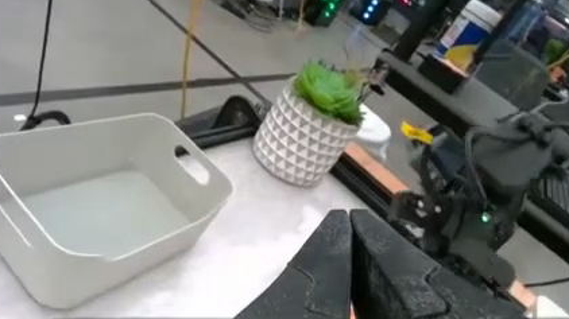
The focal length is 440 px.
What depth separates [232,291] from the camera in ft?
1.516

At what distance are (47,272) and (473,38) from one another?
44.90 inches

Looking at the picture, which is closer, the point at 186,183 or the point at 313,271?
the point at 313,271

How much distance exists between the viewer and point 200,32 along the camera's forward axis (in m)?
3.231

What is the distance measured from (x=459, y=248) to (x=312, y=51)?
3.949m

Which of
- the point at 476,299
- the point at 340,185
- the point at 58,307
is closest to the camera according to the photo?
the point at 476,299

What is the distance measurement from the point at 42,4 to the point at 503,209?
108.48 inches

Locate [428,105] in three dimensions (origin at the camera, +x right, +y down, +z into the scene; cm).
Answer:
(34.9, -13.1, 103.8)

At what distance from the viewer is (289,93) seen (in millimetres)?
635

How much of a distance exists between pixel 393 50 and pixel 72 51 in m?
1.779

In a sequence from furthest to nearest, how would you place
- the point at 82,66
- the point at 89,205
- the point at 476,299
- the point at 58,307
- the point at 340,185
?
the point at 82,66, the point at 340,185, the point at 89,205, the point at 58,307, the point at 476,299

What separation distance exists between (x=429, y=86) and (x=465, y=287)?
105.7 cm

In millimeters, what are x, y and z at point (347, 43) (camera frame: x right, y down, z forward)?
(730, -1341, 5002)

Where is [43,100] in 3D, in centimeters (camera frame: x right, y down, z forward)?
(-101.4, -25.1, 188.5)

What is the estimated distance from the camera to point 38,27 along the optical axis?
230.1cm

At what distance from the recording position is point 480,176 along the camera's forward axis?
0.402m

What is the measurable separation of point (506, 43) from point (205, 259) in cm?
94.6

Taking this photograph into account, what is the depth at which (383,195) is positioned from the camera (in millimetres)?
770

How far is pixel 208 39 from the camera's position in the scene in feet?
10.543

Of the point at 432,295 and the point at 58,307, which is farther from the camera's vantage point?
the point at 58,307

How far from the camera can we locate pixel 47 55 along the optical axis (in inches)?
83.29

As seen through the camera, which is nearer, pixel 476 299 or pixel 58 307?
pixel 476 299

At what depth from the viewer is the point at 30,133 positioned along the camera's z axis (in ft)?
1.252
